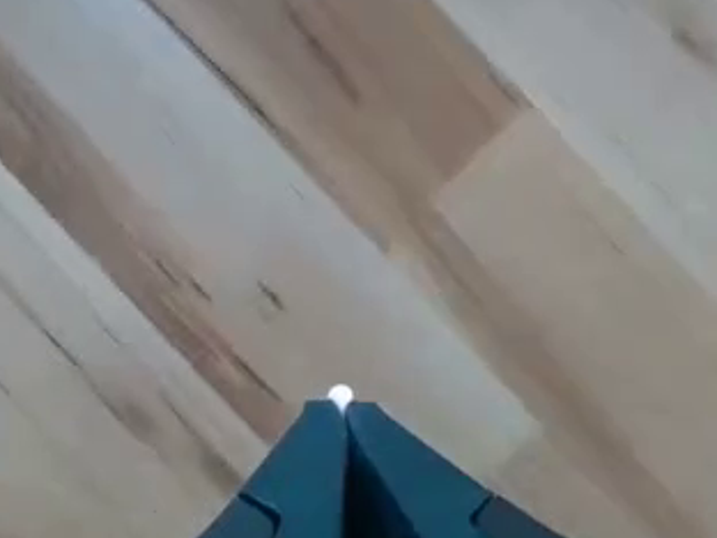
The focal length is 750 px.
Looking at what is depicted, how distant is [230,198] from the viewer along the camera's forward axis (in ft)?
0.495

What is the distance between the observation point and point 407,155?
0.508 feet

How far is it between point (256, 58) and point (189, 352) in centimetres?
6.1

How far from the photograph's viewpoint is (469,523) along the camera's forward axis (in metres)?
0.070

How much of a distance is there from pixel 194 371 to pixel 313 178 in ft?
0.151

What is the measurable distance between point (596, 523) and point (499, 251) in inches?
2.29

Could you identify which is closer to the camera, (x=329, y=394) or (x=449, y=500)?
(x=449, y=500)

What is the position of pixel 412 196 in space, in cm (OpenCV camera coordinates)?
(1.0, -1.5, 15.5)

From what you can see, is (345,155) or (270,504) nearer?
(270,504)

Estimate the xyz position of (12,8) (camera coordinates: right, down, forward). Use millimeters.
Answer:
(-71, -54, 149)

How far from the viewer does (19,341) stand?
0.145 metres

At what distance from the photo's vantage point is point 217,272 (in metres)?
0.150

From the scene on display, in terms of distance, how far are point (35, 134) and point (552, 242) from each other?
4.22 inches

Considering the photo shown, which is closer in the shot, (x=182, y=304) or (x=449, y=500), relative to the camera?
(x=449, y=500)

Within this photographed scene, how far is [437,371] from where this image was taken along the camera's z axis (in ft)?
0.502

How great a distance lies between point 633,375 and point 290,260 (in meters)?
0.073

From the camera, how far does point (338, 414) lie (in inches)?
3.94

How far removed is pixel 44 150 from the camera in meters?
0.148

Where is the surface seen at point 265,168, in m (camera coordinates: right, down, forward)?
(-0.019, -0.020, 0.152)

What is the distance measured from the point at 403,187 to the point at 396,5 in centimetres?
3.7

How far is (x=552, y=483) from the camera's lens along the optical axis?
0.506 ft
